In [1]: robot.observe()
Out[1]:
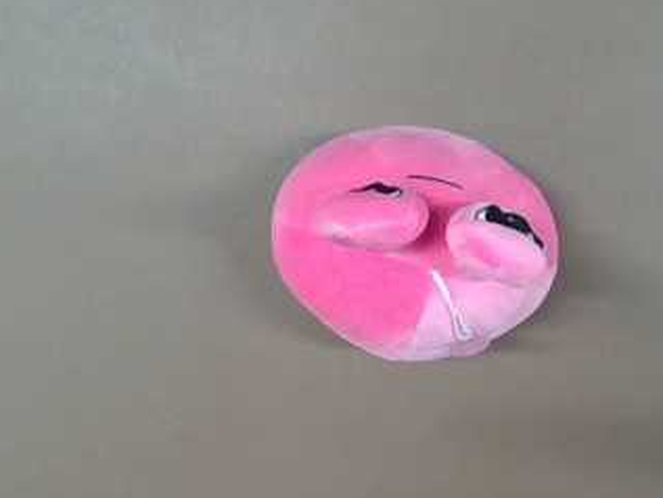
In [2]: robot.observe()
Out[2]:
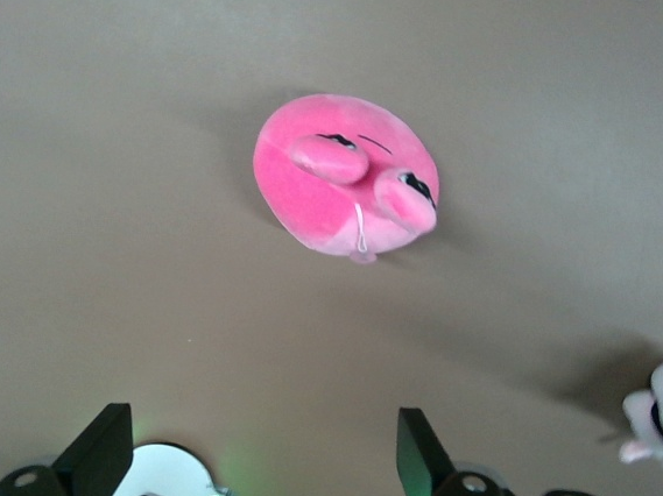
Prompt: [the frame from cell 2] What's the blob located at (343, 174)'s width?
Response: 15.2cm

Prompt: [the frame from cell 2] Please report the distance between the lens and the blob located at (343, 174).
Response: 33.3cm

